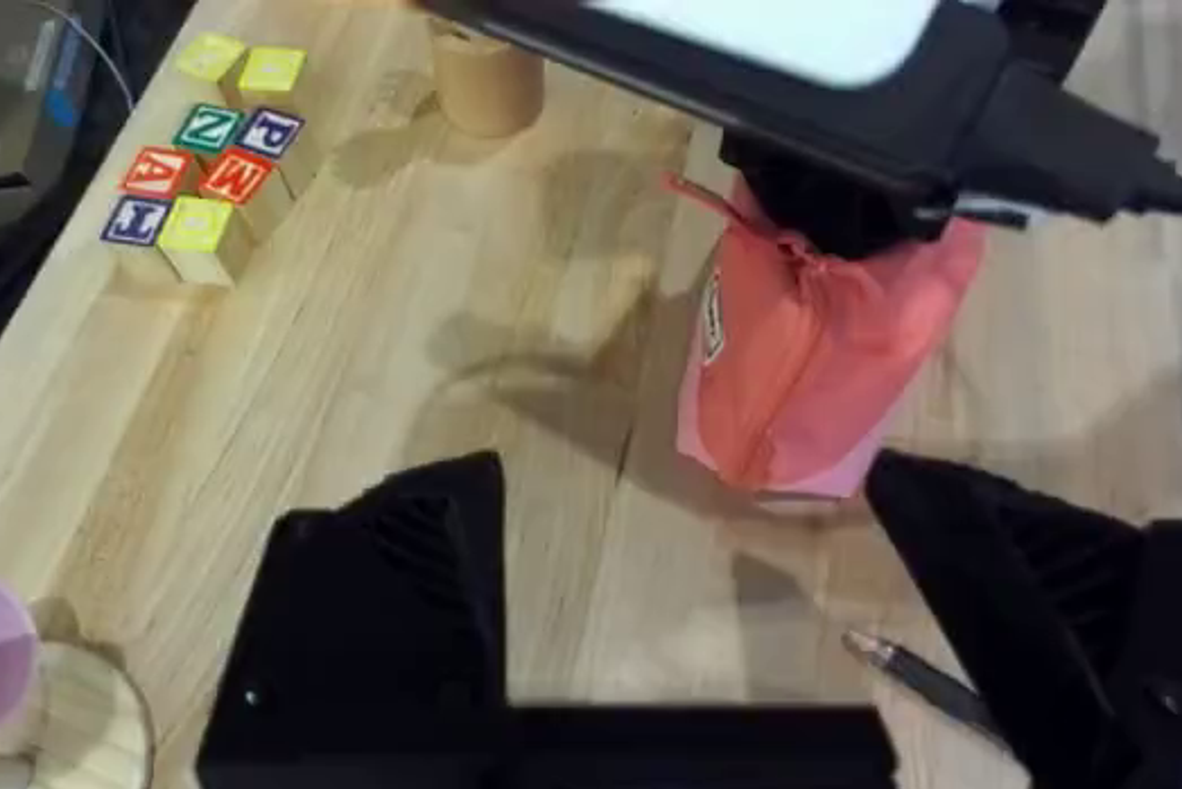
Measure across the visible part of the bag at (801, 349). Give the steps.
Real size ≈ 9.5 cm
Opposite edges: (775, 492), (819, 254)
Apparent size = √((819 - 775)² + (492 - 254)²) = 242 px
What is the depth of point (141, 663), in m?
0.34
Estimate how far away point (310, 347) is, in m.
0.40
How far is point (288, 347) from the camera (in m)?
0.40
